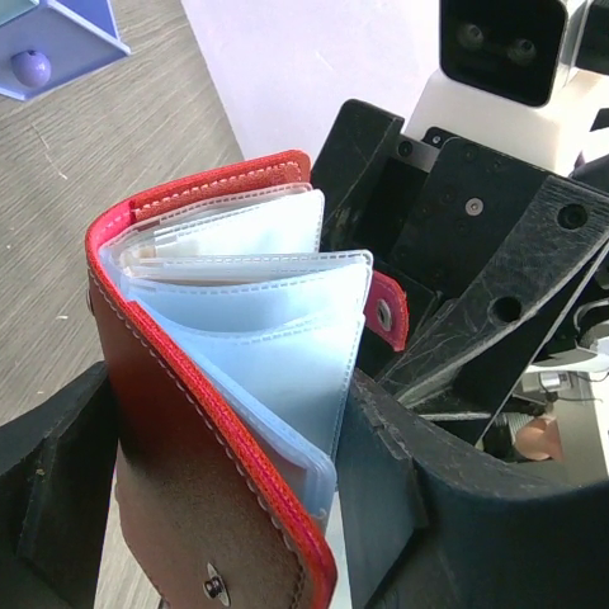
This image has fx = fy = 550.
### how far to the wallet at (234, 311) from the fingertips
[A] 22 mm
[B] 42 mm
B

